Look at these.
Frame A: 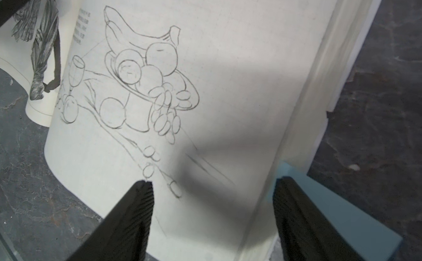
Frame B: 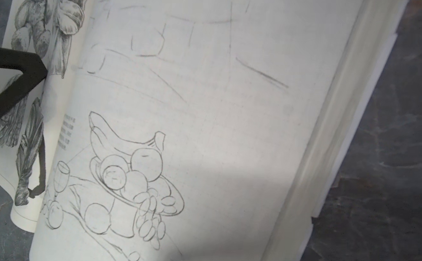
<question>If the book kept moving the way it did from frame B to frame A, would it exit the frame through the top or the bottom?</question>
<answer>the top</answer>
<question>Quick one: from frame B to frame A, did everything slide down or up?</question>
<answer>up</answer>
